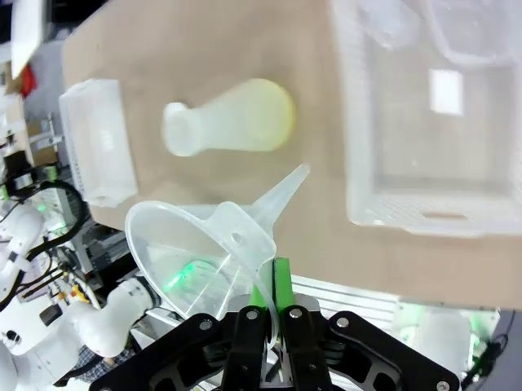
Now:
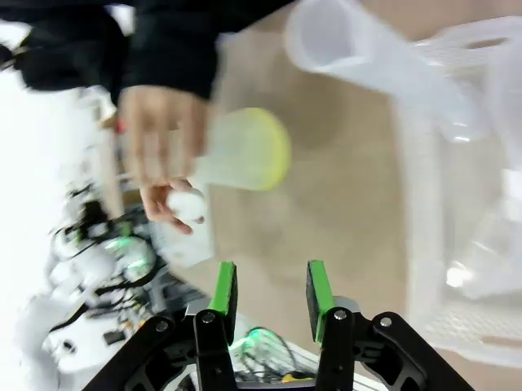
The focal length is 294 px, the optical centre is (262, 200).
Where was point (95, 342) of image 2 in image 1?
[35, 326]
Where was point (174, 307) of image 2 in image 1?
[100, 266]
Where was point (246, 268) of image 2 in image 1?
[176, 195]
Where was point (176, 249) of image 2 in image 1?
[100, 192]
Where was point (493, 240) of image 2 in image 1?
[420, 130]
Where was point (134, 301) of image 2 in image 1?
[61, 270]
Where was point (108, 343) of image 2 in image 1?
[47, 323]
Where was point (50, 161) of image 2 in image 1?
out of view
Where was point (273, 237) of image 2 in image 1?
[200, 156]
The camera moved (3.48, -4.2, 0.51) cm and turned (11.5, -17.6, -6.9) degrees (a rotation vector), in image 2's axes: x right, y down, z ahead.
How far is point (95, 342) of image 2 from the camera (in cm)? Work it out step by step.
In image 1: (35, 326)
Lens distortion: too large to triangulate
Estimated depth ≈ 331.7 cm
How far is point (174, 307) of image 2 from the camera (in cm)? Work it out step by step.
In image 1: (100, 266)
Lens distortion: too large to triangulate
Estimated depth ≈ 195.3 cm
